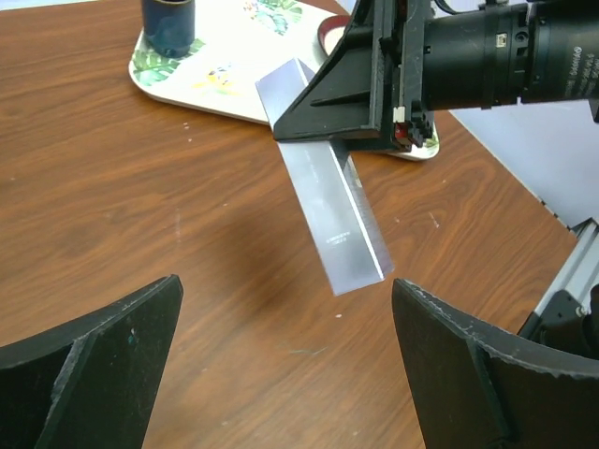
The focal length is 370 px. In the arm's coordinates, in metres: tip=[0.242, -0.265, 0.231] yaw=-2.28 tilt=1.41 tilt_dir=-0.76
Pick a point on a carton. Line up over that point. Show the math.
Carton: pixel (336, 215)
Going straight down, the gripper lands at: (222, 380)
Gap right in the picture ≈ 0.050 m
Gap up in the picture ≈ 0.084 m
Picture right, in the arm's axes = (cos(yaw), sin(yaw)) = (cos(-2.28), sin(-2.28)) = (-0.651, -0.759)
Picture up, in the arm's axes = (-sin(yaw), cos(yaw)) = (0.759, -0.651)
Move = gap right * picture right + gap up * picture up = 0.050 * (-0.651, -0.759) + 0.084 * (0.759, -0.651) = (0.031, -0.093) m
Goal = tip + move = (0.242, -0.265) + (0.031, -0.093) = (0.273, -0.358) m
Distance to move = sqrt(0.031^2 + (-0.093)^2) = 0.098 m
Lined up already (within 0.02 m)? 0.098 >= 0.02, so no
